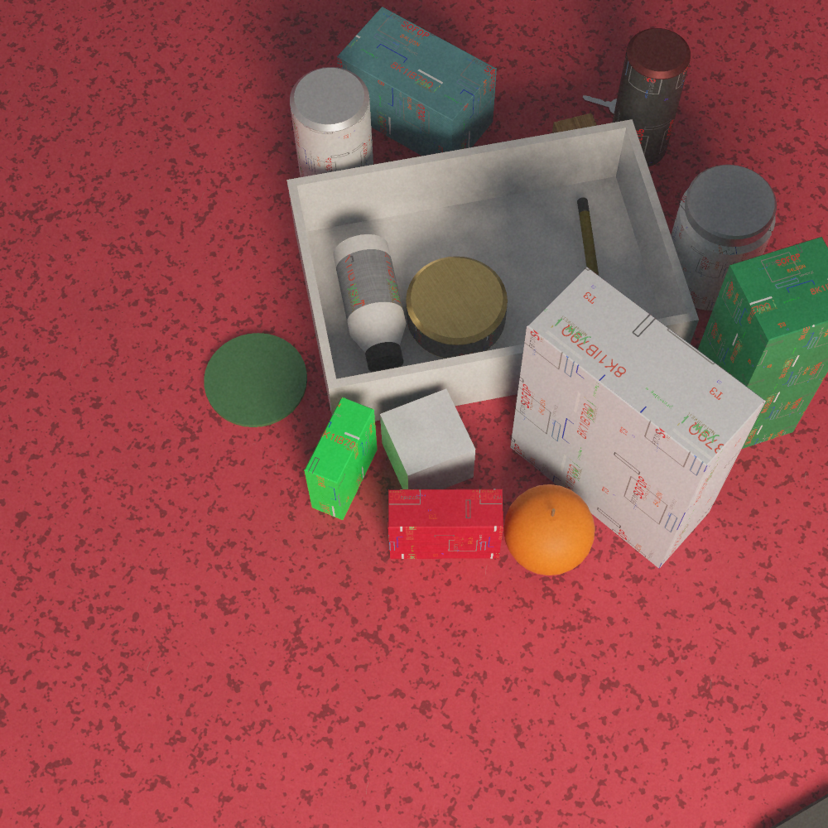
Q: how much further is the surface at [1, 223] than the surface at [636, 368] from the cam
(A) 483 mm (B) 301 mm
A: (B)
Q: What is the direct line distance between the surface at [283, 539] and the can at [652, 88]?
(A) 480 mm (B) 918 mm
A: (A)
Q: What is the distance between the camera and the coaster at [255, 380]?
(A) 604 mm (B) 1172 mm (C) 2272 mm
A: (B)
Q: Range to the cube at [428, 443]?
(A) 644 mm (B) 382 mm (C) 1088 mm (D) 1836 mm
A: (C)
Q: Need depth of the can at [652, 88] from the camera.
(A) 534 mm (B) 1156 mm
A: (B)
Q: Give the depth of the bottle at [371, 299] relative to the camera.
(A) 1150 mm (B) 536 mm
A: (A)
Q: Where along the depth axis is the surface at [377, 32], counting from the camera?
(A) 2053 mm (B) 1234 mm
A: (B)
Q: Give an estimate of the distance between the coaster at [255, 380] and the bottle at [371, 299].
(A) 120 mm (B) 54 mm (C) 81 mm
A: (A)
